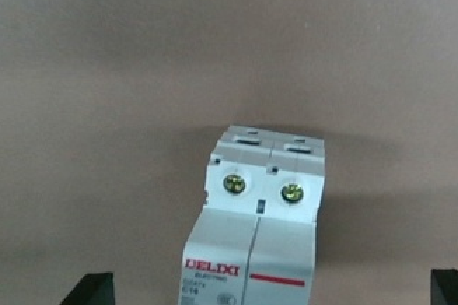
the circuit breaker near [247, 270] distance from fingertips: 2 centimeters
